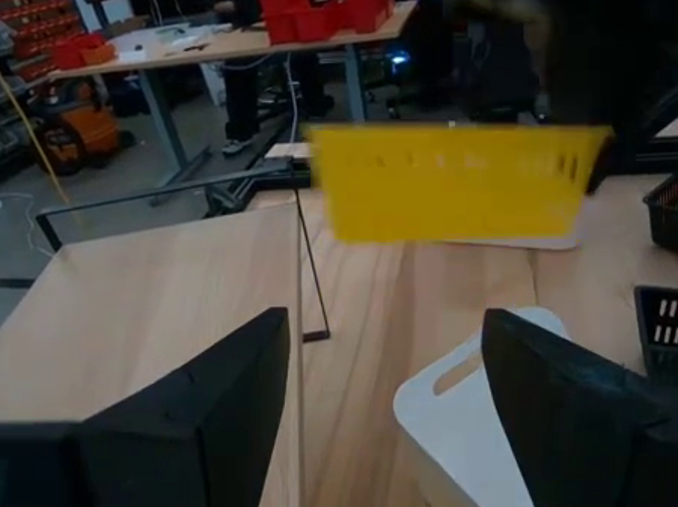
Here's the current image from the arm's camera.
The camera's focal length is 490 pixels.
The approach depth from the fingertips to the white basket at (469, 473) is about 4.0 inches.
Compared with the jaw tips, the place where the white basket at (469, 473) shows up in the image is lower.
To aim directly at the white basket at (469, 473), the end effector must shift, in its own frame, down.
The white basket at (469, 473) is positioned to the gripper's right.
